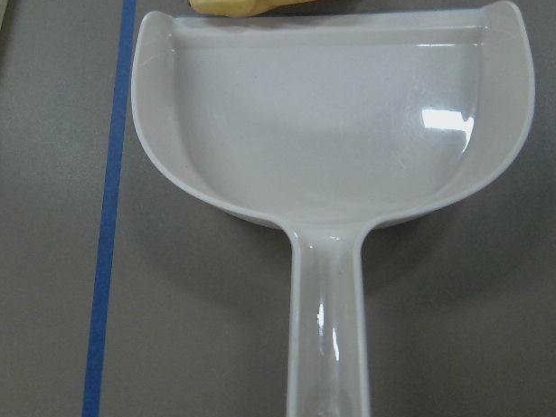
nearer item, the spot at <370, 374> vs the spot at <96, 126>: The spot at <370, 374>
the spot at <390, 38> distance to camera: 280 millimeters
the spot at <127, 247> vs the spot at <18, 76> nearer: The spot at <127, 247>
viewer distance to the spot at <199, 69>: 288 millimeters
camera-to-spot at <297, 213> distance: 254 millimeters
